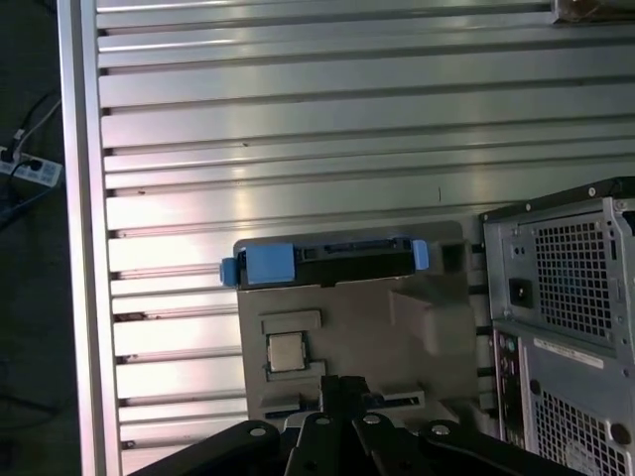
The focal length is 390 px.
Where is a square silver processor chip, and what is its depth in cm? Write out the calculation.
Location: (285, 351)
Edge pixels: (267, 354), (304, 350)
Size in the image = √((304 − 267)² + (354 − 350)²) = 37 px
Physical size ≈ 3.3 cm
Distance = focal length × physical size ÷ size in the image = 390 × 3.3 ÷ 37 = 34.8 cm
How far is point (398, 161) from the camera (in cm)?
38.2
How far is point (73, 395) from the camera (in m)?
1.174
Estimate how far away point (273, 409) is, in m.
0.341
